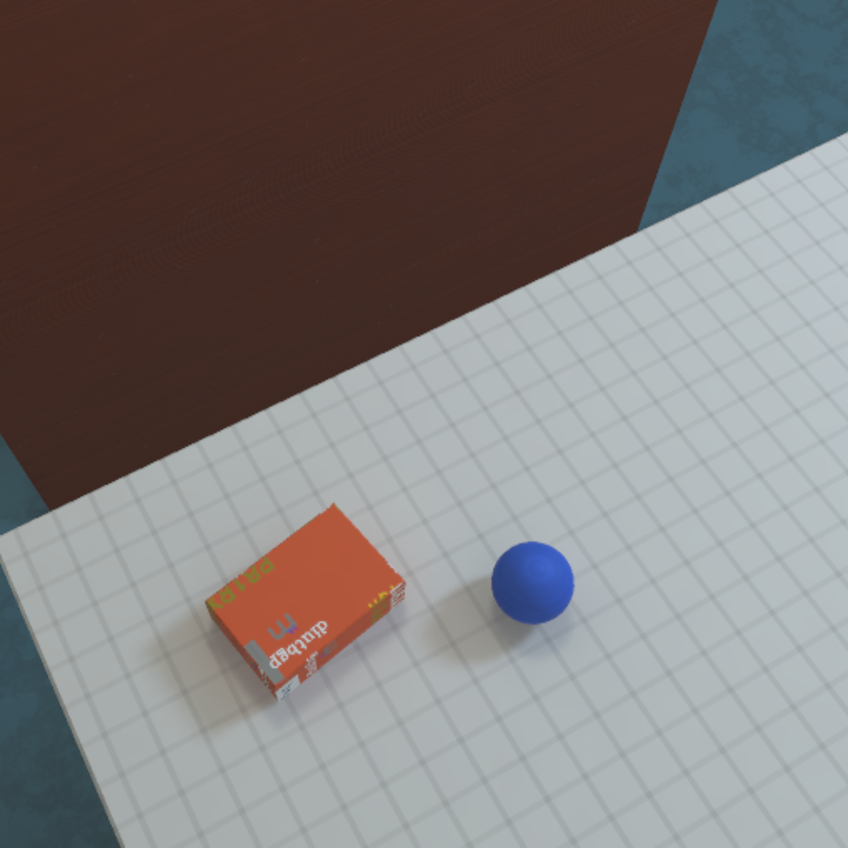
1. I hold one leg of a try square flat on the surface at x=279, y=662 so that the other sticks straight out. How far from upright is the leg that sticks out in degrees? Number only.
0
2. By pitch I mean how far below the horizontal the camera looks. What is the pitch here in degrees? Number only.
62
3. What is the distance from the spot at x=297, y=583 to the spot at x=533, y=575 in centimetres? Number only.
11
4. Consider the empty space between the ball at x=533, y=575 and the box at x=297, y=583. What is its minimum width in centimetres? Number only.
4
